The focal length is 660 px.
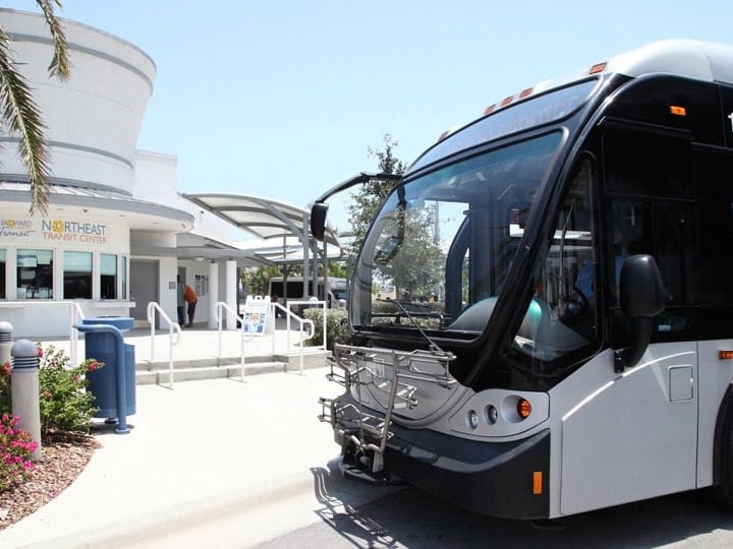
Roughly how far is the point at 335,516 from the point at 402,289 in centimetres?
179

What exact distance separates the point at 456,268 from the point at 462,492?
1.57 metres

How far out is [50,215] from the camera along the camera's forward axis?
56.0ft

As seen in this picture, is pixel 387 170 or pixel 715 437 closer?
pixel 715 437

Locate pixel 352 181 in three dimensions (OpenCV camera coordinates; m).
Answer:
(-0.12, -0.83, 5.92)

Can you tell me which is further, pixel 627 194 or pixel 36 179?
pixel 36 179

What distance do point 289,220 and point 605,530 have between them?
1669 cm

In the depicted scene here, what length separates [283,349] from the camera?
14282 millimetres

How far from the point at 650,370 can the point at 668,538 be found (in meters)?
1.16

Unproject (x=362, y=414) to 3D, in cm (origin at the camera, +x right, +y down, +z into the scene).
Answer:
(-2, 102, 480)

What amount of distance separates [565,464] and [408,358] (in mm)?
1191

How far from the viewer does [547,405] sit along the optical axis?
3.76 meters

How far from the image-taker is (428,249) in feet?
16.6

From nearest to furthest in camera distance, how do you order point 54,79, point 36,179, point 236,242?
point 36,179, point 54,79, point 236,242

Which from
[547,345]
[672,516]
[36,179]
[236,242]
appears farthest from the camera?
[236,242]

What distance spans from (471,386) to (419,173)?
203 cm

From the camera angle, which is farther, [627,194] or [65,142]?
[65,142]

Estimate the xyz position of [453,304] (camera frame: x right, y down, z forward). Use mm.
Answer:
(599, 206, 4518)

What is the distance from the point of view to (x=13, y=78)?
8.05 m

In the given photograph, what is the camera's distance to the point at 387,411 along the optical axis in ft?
14.5

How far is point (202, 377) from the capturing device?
11.2m

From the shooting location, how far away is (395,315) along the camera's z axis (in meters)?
4.96

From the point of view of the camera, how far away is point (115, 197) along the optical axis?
18.3m
